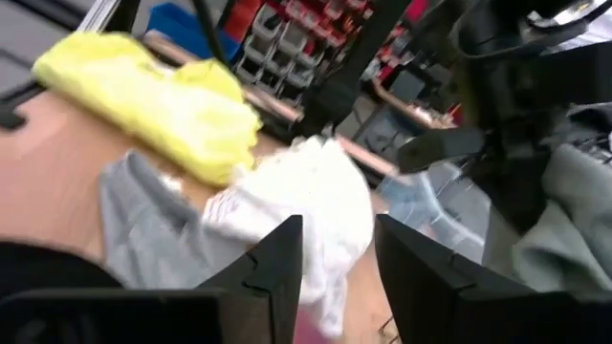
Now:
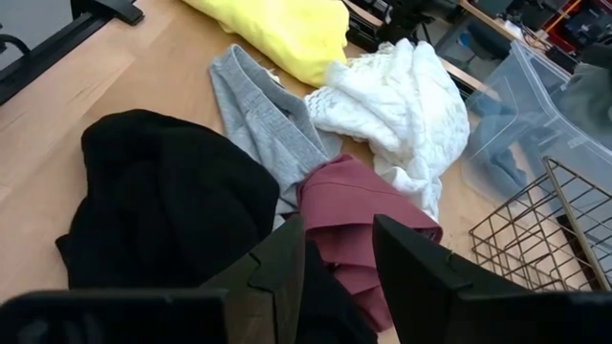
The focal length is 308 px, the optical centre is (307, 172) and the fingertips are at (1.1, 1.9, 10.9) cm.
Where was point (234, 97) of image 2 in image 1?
[121, 210]
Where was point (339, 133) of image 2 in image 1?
[240, 239]
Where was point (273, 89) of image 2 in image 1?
[166, 199]
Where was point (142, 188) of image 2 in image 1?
out of view
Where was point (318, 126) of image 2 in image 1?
[219, 232]
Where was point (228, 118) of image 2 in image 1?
[109, 234]
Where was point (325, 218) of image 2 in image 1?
out of view
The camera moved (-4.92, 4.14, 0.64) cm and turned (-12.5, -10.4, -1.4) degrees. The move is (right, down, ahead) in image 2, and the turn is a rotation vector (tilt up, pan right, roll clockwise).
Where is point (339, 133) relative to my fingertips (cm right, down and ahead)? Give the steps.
Same point in image 1: (240, 239)
Lens distortion: small
Corrected for the turn = (240, 239) rotated by (12.5, 10.4, 1.4) degrees = (297, 169)
Disparity in x = 297 - 339 = -42 px
Pixels from centre = 297 - 307 = -10 px
Depth = (focal length · move right - pixels from centre · move ahead) / disparity = (308 · (-4.92) - (-10) · 0.64) / (-42) = (-1515.36 - (-6.4)) / (-42) = -1508.96 / (-42) = 35.9 cm
Right of the camera = (x - centre x) · depth / focal length = (339 - 307) · 35.9 / 308 = 3.7 cm
Down from the camera = (y - centre y) · depth / focal length = (133 - 172) · 35.9 / 308 = -4.5 cm
From the fingertips = (right, down, depth) - fingertips = (3.7, -4.5, 35.9) - (1.1, 1.9, 10.9) = (2.6, -6.4, 25.0) cm
Between the fingers? no
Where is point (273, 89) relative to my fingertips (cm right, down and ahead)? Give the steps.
Same point in image 1: (166, 199)
Lens distortion: small
Corrected for the turn = (166, 199) rotated by (12.5, 10.4, 1.4) degrees = (229, 129)
Disparity in x = 229 - 273 = -44 px
Pixels from centre = 229 - 307 = -78 px
Depth = (focal length · move right - pixels from centre · move ahead) / disparity = (308 · (-4.92) - (-78) · 0.64) / (-44) = (-1515.36 - (-49.92)) / (-44) = -1465.44 / (-44) = 33.3 cm
Right of the camera = (x - centre x) · depth / focal length = (273 - 307) · 33.3 / 308 = -3.7 cm
Down from the camera = (y - centre y) · depth / focal length = (89 - 172) · 33.3 / 308 = -9.0 cm
From the fingertips = (right, down, depth) - fingertips = (-3.7, -9.0, 33.3) - (1.1, 1.9, 10.9) = (-4.8, -10.9, 22.4) cm
Between the fingers? no
